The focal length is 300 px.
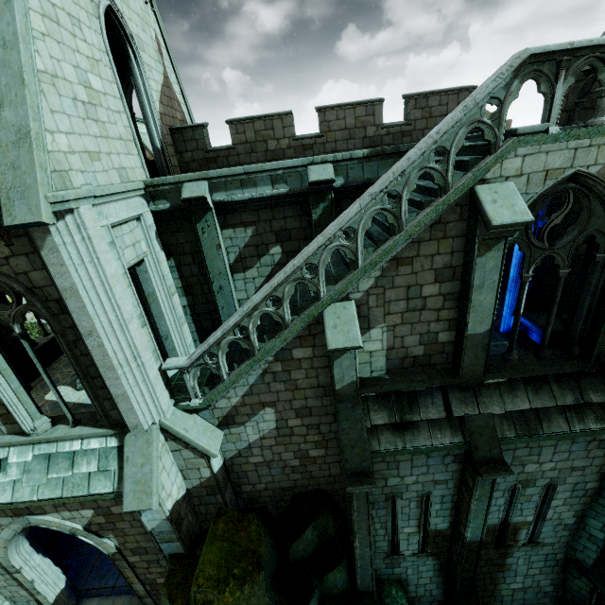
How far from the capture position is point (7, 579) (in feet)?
30.4

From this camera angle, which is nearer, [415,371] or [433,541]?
[415,371]

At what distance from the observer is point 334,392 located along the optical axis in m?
7.64

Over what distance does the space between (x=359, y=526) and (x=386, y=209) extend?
26.8ft

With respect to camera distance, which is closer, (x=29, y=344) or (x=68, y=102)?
(x=68, y=102)

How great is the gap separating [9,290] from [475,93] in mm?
9598

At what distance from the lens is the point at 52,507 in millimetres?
7848

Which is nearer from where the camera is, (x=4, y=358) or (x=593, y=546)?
(x=4, y=358)

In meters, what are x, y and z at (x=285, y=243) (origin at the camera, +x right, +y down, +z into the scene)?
(-0.52, -1.75, 8.98)

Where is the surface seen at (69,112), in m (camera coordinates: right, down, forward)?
(-4.64, -3.77, 6.02)

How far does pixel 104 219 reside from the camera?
20.9 ft

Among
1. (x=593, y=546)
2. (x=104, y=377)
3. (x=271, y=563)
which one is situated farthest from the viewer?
(x=593, y=546)

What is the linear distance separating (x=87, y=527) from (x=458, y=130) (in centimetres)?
1299

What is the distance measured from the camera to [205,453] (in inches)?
315

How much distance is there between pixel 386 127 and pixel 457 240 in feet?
21.7

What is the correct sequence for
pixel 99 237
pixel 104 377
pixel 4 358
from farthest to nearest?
pixel 4 358 > pixel 104 377 > pixel 99 237

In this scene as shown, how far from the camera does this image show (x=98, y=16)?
7.37 meters

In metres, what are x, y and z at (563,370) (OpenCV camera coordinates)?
(6.45, 1.67, 7.46)

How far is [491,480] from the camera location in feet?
24.5

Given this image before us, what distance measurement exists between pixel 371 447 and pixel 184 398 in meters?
5.05

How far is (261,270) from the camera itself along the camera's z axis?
9.33 m

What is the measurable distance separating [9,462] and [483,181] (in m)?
12.6

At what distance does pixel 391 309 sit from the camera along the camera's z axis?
7164 millimetres
